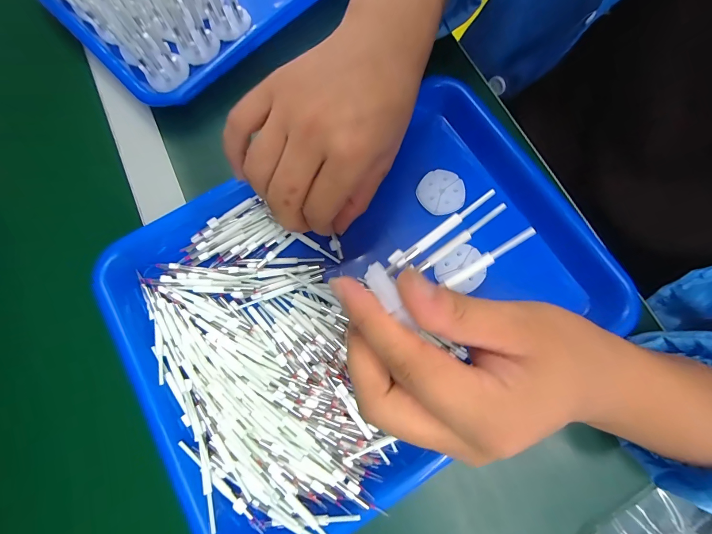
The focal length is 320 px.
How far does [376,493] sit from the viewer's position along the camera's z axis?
0.192 metres

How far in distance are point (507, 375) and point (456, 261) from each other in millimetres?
126

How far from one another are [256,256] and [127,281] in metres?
0.097

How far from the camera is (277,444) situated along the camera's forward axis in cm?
20.3

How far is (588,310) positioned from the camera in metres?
0.236

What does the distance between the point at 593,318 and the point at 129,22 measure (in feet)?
1.531

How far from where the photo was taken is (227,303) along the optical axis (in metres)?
0.243

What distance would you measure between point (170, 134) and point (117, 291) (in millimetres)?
152

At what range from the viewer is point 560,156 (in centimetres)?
29.8

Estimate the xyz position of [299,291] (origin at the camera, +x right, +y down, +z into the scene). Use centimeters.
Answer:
(-4.4, 1.9, 24.7)

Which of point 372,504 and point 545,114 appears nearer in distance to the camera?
point 372,504

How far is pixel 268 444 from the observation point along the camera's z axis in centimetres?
20.3

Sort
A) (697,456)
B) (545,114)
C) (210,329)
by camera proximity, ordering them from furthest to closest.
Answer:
(545,114) > (210,329) > (697,456)

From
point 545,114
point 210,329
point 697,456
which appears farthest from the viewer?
point 545,114

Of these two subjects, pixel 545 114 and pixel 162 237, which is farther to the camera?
pixel 545 114

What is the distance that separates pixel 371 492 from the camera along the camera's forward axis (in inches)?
7.56

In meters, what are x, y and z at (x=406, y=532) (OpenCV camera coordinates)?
(0.037, 0.195, 0.233)

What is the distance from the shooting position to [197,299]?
0.241m

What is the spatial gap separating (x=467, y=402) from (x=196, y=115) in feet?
1.094

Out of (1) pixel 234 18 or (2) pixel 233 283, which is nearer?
(2) pixel 233 283

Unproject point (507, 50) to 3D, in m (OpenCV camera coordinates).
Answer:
(0.142, -0.203, 0.297)

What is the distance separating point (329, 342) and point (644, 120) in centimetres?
31.1

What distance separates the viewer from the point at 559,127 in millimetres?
293
